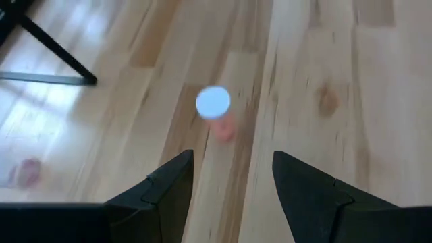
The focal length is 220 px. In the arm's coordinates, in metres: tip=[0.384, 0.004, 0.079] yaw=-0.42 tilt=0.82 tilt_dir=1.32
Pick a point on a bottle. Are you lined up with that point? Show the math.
Bottle: at (216, 115)
Where the gripper would land, going straight down: (248, 191)
Error right in the image ≈ -0.017 m
Error up in the image ≈ 0.044 m
Image right, in the arm's axes = (cos(yaw), sin(yaw)) = (cos(-0.42), sin(-0.42)) = (0.913, -0.408)
Image up, in the arm's axes = (-sin(yaw), cos(yaw)) = (0.408, 0.913)
Move = error right · image right + error up · image up = -0.017 · (0.913, -0.408) + 0.044 · (0.408, 0.913) = (0.002, 0.047) m
Target = tip + move = (0.384, 0.004) + (0.002, 0.047) = (0.386, 0.051) m
Length of the move = √(0.002² + 0.047²) = 0.047 m
Lined up (within 0.02 m)? 0.047 ≥ 0.02, so no
